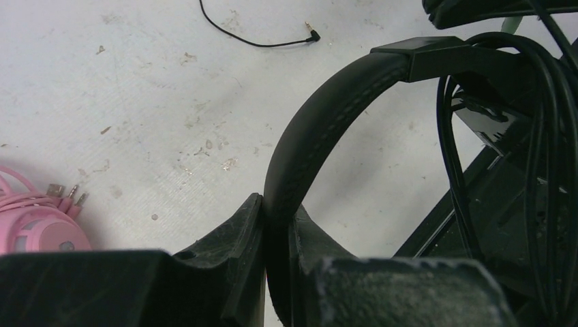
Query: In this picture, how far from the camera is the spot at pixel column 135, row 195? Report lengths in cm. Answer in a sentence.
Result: The distance from the camera to the spot at pixel column 135, row 195 is 32 cm.
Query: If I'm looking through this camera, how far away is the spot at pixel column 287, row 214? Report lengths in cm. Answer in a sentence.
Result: In camera coordinates, the spot at pixel column 287, row 214 has a depth of 10 cm.
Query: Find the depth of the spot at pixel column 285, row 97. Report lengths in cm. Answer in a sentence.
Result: The scene depth at the spot at pixel column 285, row 97 is 37 cm.
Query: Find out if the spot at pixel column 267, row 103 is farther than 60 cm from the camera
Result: No
